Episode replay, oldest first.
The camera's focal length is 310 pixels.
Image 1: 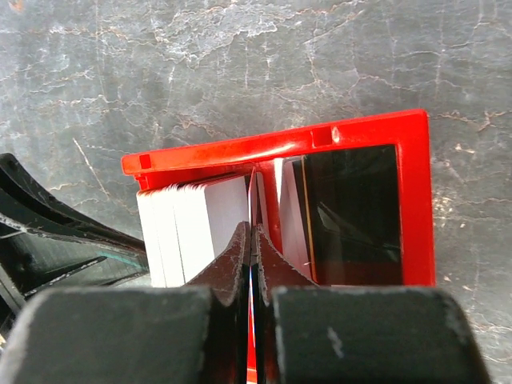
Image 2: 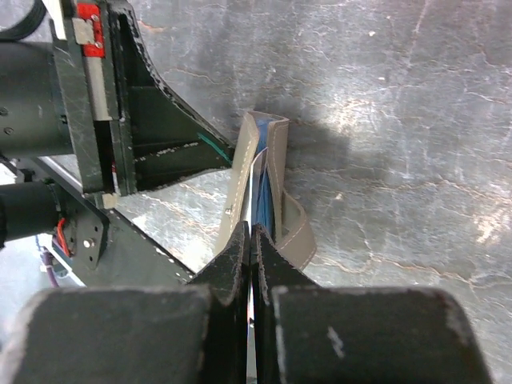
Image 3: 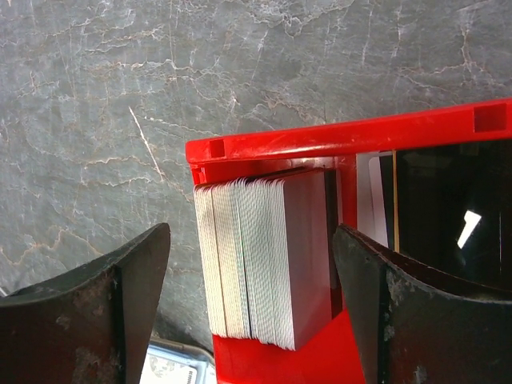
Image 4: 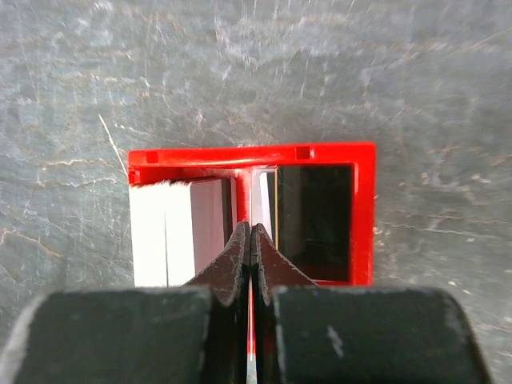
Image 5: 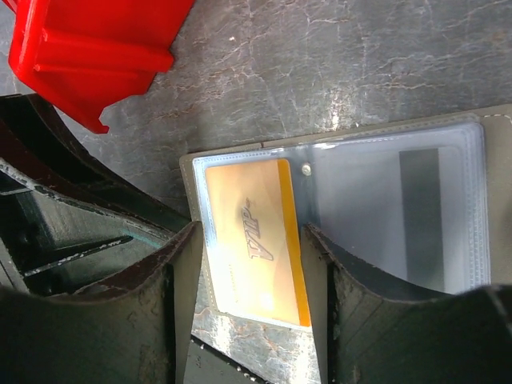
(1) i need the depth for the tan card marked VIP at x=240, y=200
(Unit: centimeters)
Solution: 16.6
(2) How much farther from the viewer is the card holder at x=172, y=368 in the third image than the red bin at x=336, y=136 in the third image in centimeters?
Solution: 15.8
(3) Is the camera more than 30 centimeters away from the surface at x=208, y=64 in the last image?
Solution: no
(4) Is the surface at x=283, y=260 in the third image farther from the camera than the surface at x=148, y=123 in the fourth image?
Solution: no
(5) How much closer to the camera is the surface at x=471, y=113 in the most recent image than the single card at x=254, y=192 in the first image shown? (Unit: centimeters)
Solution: 9.2
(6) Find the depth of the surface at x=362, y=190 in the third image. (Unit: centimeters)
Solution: 17.5
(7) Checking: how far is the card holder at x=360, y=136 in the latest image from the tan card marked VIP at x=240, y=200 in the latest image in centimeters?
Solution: 6.8
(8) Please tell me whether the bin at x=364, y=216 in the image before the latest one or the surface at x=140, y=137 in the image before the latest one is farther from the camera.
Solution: surface at x=140, y=137 in the image before the latest one
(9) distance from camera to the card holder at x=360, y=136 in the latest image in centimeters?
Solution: 13.4
